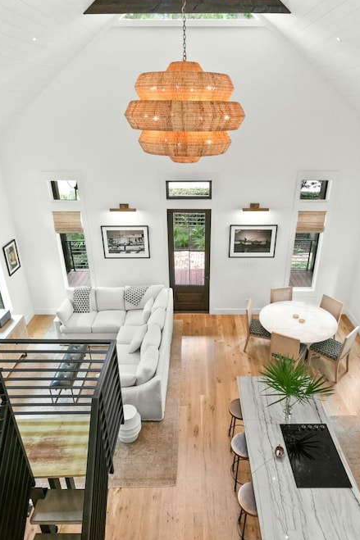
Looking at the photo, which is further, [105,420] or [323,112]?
[323,112]

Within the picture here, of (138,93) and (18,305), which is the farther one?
(18,305)

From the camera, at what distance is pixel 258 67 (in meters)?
5.78

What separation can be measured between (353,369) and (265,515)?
11.9ft

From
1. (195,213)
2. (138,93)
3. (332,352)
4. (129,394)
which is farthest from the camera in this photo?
(195,213)

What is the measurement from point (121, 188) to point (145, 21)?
2531mm

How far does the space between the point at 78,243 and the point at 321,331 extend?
15.5ft

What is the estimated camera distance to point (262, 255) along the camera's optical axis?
6.87 metres

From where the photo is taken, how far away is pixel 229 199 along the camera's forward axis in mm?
6556

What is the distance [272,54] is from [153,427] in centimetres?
581

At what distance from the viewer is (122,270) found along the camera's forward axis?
7.15 m

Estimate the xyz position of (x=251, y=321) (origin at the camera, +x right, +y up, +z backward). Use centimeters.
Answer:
(125, -91, -627)

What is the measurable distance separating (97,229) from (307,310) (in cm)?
406

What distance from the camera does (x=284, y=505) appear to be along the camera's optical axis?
2.96 metres

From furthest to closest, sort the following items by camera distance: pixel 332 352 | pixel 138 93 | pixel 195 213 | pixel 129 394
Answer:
1. pixel 195 213
2. pixel 332 352
3. pixel 129 394
4. pixel 138 93

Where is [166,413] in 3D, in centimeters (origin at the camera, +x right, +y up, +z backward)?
(-18, -201, -502)

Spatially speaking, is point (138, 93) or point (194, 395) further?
point (194, 395)

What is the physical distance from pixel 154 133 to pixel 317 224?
496cm

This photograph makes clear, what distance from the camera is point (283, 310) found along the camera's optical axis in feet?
20.0

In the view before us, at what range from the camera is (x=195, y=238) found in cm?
693

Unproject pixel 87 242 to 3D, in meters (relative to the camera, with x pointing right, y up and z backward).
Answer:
(-1.74, 0.50, -6.94)

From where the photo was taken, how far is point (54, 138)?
20.7 feet

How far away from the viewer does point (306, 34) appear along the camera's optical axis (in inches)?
190
